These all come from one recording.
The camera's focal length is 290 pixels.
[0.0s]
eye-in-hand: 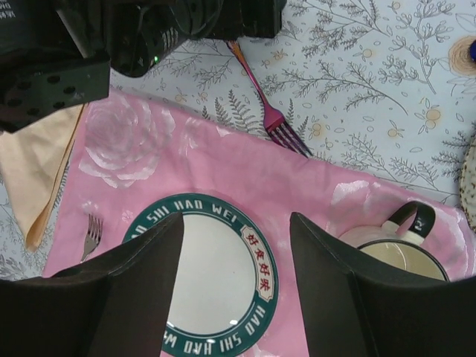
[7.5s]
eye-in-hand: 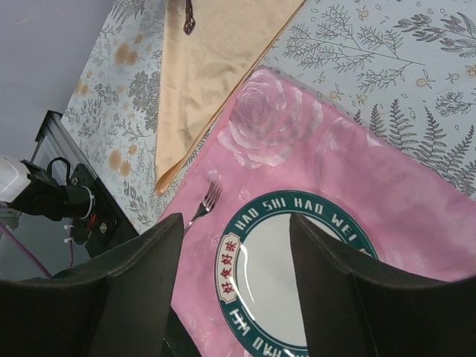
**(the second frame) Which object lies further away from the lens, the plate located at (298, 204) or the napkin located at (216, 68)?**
The napkin.

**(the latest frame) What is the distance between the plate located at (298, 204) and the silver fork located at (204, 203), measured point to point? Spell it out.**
Fifteen centimetres.

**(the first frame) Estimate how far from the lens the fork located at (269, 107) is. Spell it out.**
Thirty-three centimetres.

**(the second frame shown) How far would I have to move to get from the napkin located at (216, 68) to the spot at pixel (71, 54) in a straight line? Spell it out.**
Forty-four centimetres.

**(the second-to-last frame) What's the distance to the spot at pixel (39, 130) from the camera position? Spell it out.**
Forty-two centimetres.

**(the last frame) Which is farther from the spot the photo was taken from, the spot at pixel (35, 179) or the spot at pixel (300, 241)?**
The spot at pixel (35, 179).

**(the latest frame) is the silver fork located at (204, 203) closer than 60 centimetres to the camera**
Yes.

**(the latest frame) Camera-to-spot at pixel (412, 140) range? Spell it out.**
Twenty-nine centimetres.

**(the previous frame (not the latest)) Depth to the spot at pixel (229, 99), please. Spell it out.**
Thirty-five centimetres.

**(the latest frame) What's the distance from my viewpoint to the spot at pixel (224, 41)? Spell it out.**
Forty-four centimetres.

